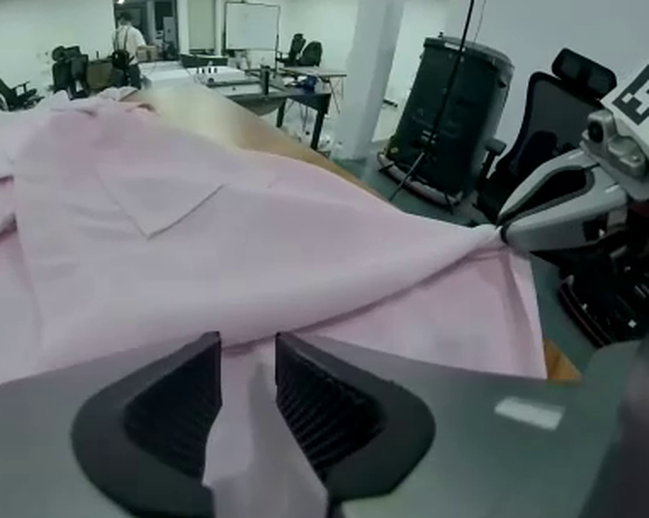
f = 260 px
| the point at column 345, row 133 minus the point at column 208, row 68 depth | -941 millimeters |
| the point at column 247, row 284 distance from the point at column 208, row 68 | 4208 millimeters |
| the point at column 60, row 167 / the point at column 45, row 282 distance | 157 millimeters |
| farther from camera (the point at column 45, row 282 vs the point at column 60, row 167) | the point at column 60, row 167 |
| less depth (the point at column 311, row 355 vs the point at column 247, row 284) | the point at column 311, row 355 |
